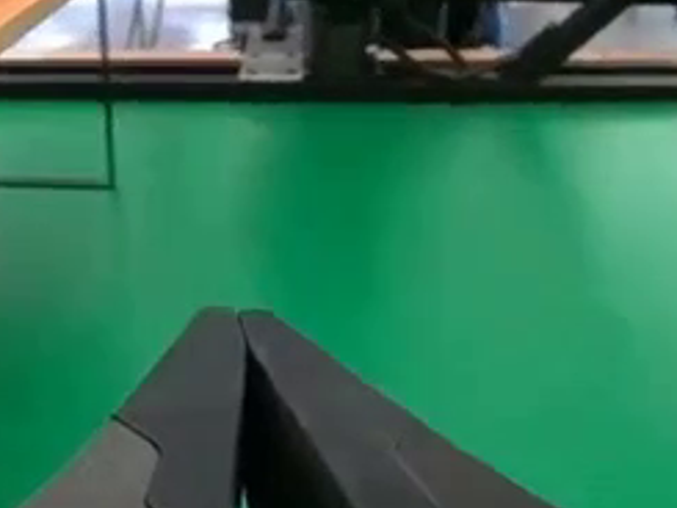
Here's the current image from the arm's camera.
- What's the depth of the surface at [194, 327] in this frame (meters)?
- about 0.100 meters
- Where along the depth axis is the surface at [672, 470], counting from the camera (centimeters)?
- about 37.8 centimeters
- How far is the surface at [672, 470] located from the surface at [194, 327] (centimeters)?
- about 32.0 centimeters
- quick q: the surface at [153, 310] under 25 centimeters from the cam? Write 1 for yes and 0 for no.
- 0
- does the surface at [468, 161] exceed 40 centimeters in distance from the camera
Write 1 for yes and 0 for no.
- 1
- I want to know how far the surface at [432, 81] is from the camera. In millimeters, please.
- about 776 millimeters
